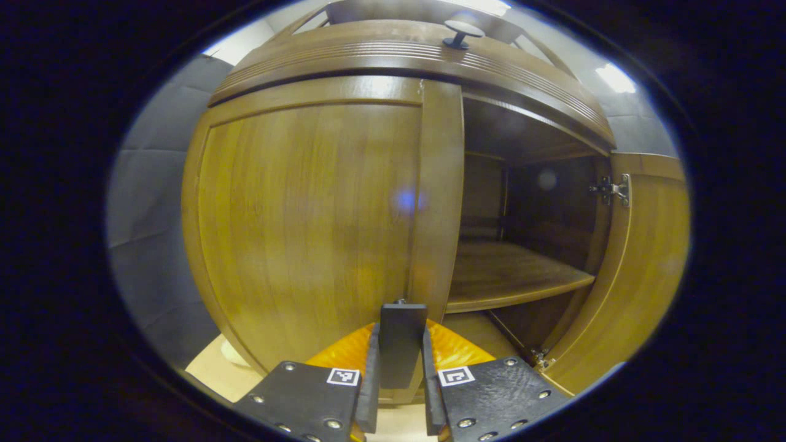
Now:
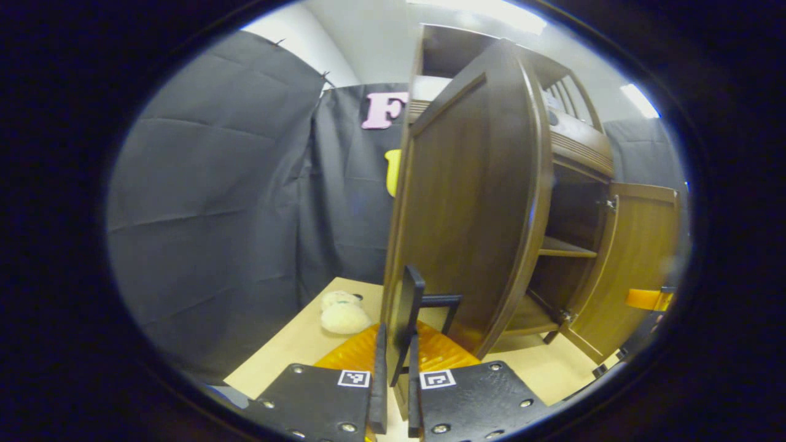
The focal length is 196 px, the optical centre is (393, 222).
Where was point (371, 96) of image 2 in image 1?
hidden
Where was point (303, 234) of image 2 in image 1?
hidden
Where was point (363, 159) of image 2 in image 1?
hidden
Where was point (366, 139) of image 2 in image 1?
hidden
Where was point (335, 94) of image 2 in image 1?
hidden
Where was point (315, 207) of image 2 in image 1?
hidden
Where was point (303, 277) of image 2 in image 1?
hidden
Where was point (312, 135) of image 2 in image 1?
hidden
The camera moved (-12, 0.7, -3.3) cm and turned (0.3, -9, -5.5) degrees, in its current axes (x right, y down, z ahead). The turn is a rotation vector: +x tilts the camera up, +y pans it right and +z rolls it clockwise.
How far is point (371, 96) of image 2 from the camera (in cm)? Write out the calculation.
Match in image 1: hidden, so can't triangulate
Estimated depth ≈ 104.2 cm
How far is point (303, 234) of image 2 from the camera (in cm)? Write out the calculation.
Match in image 1: hidden, so can't triangulate
Estimated depth ≈ 108.7 cm
